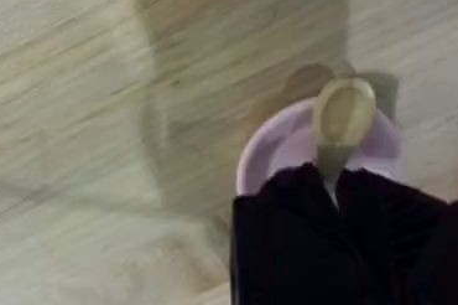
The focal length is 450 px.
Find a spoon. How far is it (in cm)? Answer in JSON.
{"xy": [343, 117], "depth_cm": 19.9}
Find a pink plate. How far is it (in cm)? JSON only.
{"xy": [280, 148], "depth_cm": 20.9}
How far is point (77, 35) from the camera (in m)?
0.176
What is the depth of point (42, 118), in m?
0.190
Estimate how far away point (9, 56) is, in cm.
17.6
